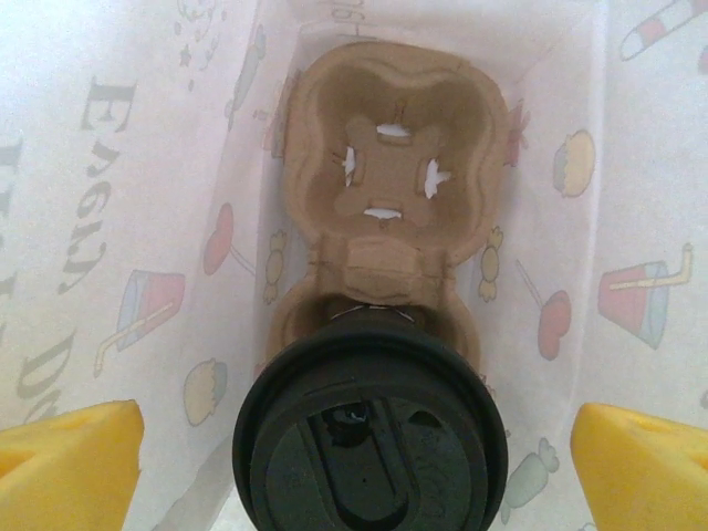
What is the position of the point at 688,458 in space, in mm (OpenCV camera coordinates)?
(52, 31, 68)

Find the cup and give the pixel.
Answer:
(371,431)

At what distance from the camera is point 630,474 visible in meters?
0.07

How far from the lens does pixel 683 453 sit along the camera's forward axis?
0.227 ft

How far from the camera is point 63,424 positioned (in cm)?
7.9

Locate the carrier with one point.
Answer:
(387, 166)

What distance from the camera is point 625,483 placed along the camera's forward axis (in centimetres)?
7.7

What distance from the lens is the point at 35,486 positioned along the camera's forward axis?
0.210ft

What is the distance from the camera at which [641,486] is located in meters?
0.07

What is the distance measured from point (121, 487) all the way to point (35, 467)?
25 millimetres

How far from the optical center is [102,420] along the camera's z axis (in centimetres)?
8.0

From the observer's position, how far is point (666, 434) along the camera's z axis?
0.08m

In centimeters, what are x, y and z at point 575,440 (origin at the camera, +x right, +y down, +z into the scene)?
(4.8, 3.9, 9.4)
